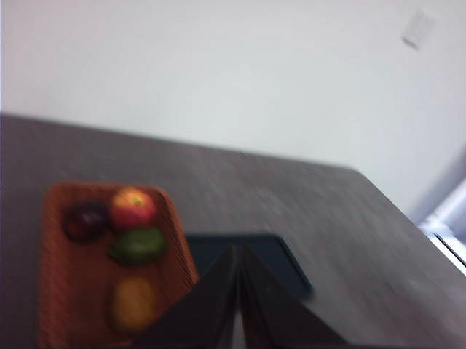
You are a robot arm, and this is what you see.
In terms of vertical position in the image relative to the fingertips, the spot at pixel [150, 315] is further down.
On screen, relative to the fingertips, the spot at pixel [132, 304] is lower.
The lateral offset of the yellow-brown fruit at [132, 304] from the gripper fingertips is 13.2 centimeters left.
